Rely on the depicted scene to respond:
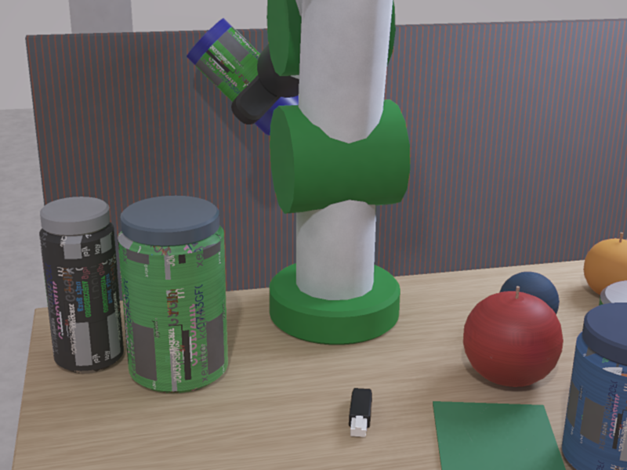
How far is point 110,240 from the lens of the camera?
74.2 cm

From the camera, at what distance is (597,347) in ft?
2.001

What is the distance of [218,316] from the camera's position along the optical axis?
73.7 cm

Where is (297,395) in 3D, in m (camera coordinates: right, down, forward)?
(-0.013, 0.134, 0.744)

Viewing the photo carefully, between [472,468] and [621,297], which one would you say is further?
[621,297]

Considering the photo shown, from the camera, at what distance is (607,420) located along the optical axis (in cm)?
61.4

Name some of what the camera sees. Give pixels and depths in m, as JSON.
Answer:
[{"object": "jar", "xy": [81, 283], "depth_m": 0.734}]

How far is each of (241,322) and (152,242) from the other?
0.196m

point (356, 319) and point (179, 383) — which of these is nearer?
point (179, 383)

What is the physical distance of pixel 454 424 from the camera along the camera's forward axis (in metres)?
0.702

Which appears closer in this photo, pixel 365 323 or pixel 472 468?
pixel 472 468

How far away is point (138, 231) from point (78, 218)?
0.060 m

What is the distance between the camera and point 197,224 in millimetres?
697

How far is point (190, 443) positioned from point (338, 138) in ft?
0.924

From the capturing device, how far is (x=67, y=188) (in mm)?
1186

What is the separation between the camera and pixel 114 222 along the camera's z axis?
1218mm

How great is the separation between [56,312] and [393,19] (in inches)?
16.19

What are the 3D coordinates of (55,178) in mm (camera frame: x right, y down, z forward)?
(-340, -75, 1177)
